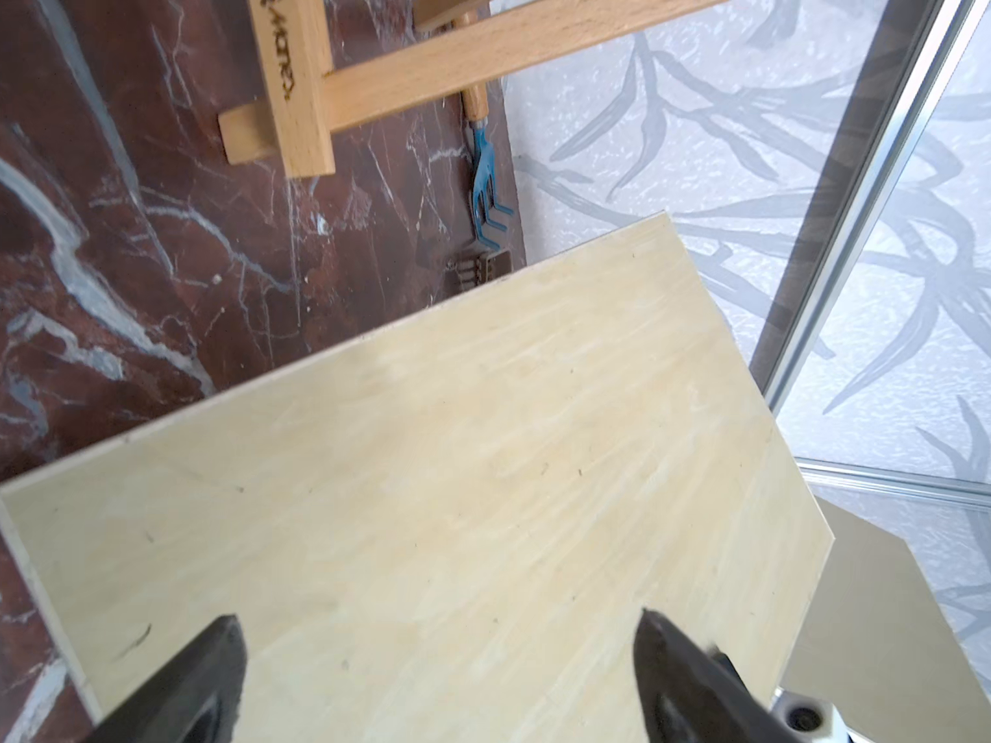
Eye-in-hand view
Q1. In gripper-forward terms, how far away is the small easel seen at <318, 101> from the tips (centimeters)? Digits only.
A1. 13.0

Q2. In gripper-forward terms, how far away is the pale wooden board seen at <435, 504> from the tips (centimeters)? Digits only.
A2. 9.0

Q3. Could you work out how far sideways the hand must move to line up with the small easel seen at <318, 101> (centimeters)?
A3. 4.4 to the left

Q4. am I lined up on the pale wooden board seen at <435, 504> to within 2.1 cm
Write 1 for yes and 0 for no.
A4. 0

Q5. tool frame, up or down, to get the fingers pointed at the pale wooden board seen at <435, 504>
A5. down

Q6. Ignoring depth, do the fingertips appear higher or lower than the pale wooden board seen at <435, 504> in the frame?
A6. lower

